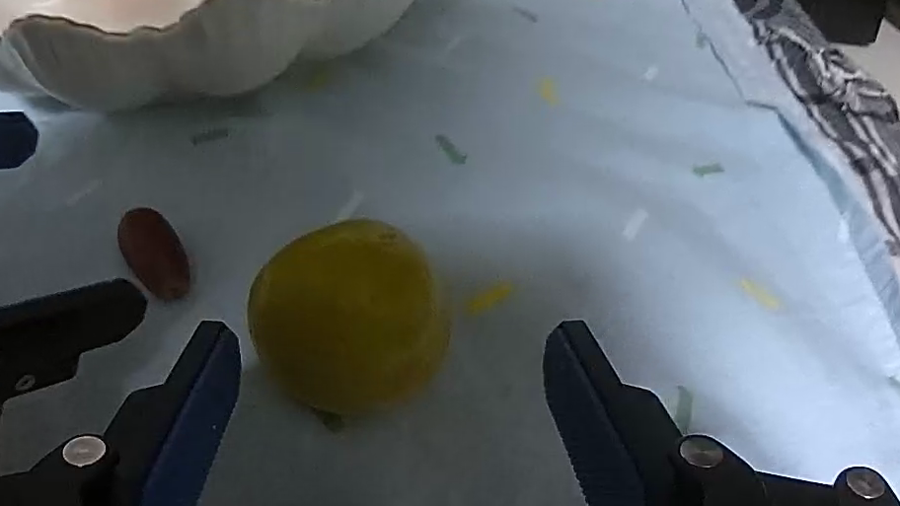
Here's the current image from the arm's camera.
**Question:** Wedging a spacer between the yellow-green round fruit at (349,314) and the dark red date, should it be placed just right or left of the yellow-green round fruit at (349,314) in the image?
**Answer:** left

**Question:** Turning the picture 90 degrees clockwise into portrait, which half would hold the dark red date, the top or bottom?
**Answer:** top

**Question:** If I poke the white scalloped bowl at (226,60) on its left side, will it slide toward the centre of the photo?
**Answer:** yes

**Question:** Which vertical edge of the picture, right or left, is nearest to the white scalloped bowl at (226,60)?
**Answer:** left

